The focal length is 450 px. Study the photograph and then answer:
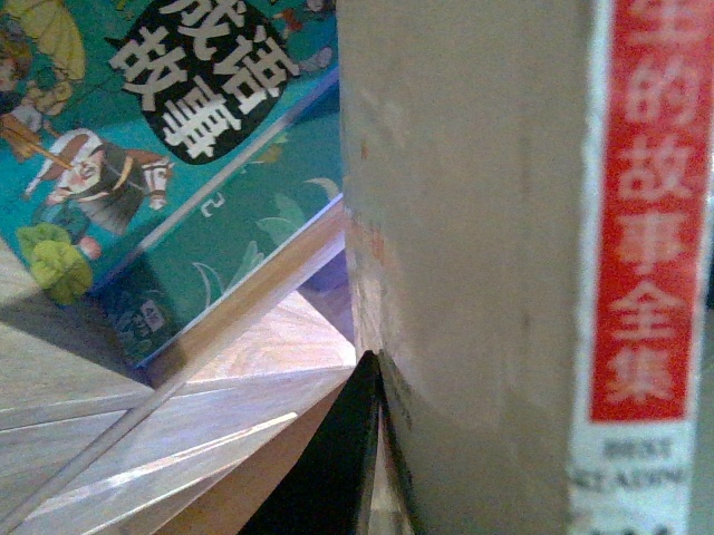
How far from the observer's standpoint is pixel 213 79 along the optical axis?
242 mm

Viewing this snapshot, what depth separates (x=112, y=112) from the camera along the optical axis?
9.70 inches

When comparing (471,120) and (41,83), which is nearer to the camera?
(471,120)

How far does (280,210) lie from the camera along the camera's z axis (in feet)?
0.869

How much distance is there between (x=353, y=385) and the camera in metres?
0.081

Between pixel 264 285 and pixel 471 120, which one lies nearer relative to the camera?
pixel 471 120

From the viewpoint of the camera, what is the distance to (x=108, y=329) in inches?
10.86

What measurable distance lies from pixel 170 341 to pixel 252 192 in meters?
0.105

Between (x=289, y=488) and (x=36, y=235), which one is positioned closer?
(x=289, y=488)

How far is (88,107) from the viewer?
0.247 m

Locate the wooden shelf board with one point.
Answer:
[258, 347]

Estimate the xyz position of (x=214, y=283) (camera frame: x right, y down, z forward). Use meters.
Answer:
(-0.086, 0.006, 0.270)

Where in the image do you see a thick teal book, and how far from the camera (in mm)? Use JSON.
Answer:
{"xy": [169, 112], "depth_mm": 244}

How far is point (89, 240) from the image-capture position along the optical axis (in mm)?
250

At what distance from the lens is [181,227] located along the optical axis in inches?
10.92

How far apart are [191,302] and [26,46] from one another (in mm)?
171

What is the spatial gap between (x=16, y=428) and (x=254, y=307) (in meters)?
0.129

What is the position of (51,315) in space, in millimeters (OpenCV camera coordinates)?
(-170, 23, 246)

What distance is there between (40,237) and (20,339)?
0.208ft
